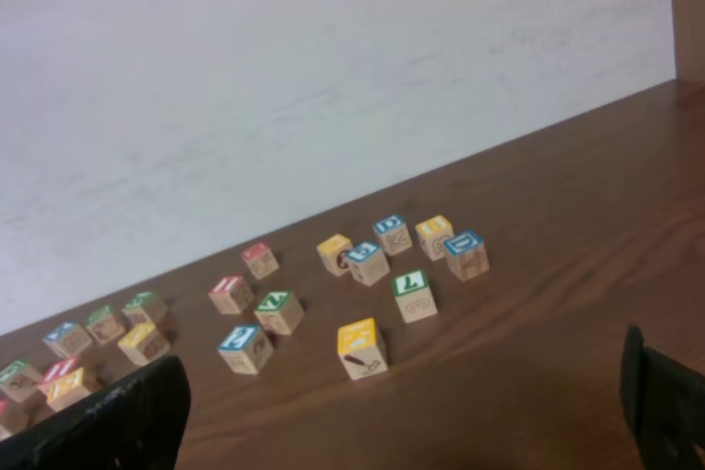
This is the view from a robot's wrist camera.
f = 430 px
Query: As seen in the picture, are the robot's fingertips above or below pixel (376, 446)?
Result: above
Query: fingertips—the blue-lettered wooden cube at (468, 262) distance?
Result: 30.4 cm
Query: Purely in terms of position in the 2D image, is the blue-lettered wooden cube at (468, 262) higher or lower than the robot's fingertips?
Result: higher
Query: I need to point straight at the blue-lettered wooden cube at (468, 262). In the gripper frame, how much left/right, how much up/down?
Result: 6.3 cm to the right and 11.3 cm down
